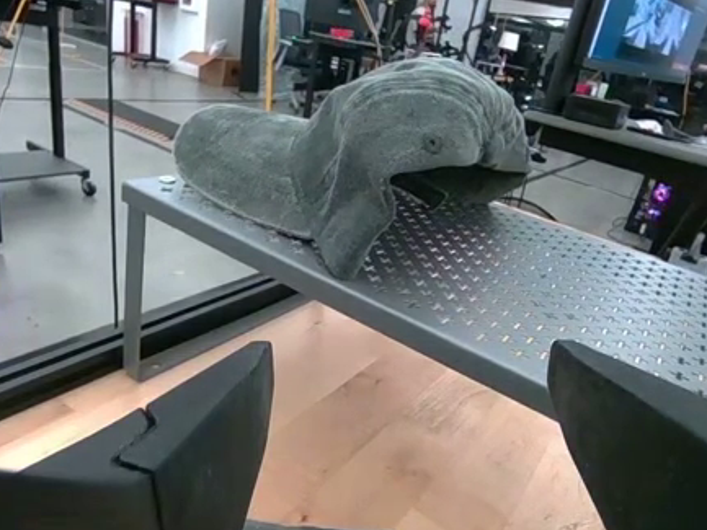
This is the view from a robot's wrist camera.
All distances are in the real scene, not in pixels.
Q: Estimate the distance that separates the point at (283, 397) and the point at (430, 493). Reply in plain English.
A: That's roughly 12.3 centimeters.
Q: How far does the point at (616, 527) lie from the point of view of this shot? Reply in plain English.
A: I'd estimate 8.2 centimeters.
Q: Which is farther from the spot the photo was taken from, the point at (53, 287) or the point at (204, 413)? Reply in plain English.
A: The point at (53, 287).
Q: Measure how far the point at (182, 325) and the point at (116, 441) are from each other. Reply in plain English.
A: Around 37.2 centimeters, point to point.
Q: Which is nearer in depth, the point at (116, 441) or the point at (283, 397)? Reply in plain English.
A: I'd say the point at (116, 441).
